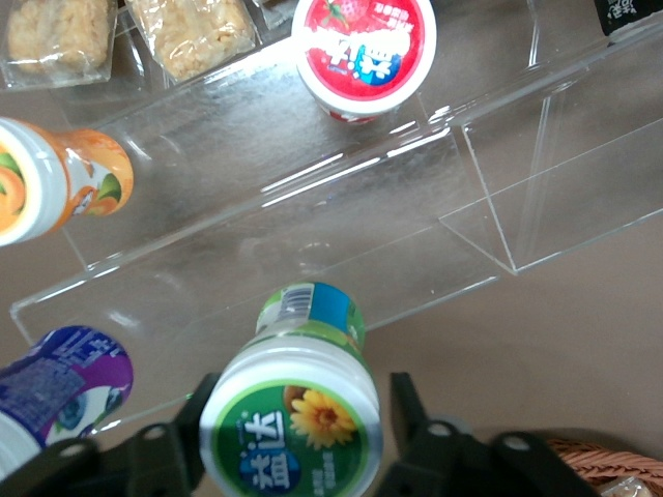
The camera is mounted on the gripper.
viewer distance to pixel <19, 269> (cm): 35
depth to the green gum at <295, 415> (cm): 11
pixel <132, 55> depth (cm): 30
